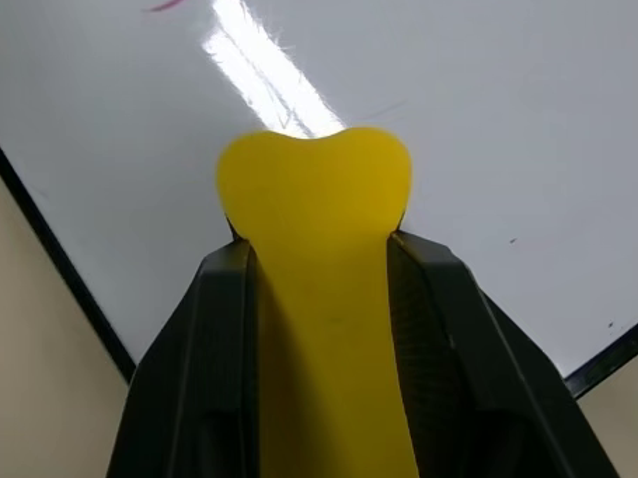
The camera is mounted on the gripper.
How far does the eraser seen at (x=316, y=289) lie from the point of view of this shot? Answer in inches. Answer: ~3.8 in
Which is the more distant of point (x=302, y=2) and point (x=292, y=230)? Answer: point (x=302, y=2)
What's the depth to point (x=414, y=276)? Answer in inches. Answer: ~3.3 in
Quick one: point (x=470, y=341) or point (x=264, y=255), which is farther out from the camera? Answer: point (x=264, y=255)
Looking at this photo, what's the depth of point (x=281, y=404)? Answer in inches. Answer: ~3.7 in
How far would I have to move to get from the eraser seen at (x=316, y=289) to point (x=264, y=255) in a straight line? Answer in inches. Answer: ~0.4 in
What distance is point (x=421, y=452) from the camera at? Answer in inches. Answer: ~3.2 in
